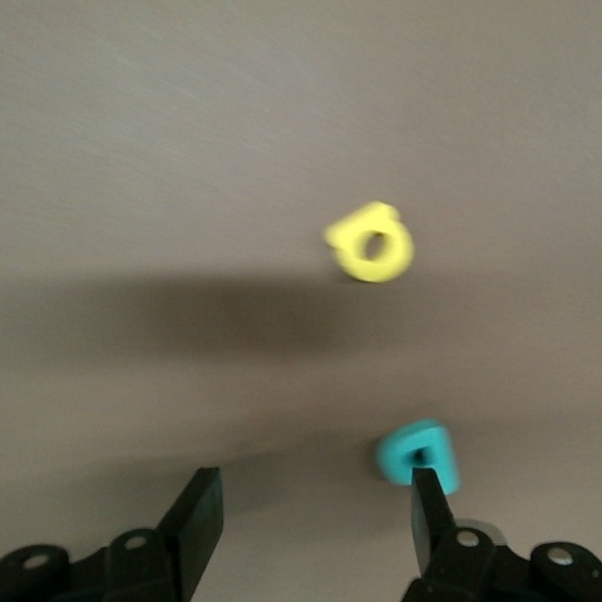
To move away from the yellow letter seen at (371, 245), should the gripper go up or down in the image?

down

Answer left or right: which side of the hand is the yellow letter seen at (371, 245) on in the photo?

right

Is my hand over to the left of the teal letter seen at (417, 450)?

yes

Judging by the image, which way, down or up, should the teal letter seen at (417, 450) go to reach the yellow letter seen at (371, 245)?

up

